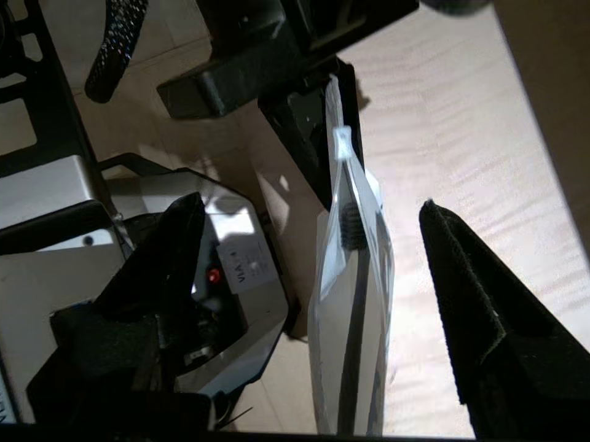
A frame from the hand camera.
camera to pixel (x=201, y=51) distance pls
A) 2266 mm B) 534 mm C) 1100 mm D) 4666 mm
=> C) 1100 mm
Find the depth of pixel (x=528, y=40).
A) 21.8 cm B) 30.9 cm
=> B) 30.9 cm
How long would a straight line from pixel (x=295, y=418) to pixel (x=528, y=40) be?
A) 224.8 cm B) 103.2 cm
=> B) 103.2 cm
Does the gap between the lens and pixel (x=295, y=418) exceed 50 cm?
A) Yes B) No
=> A) Yes
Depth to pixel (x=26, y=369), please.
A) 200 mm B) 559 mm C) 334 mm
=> A) 200 mm
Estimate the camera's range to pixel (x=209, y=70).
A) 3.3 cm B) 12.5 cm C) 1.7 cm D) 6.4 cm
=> B) 12.5 cm
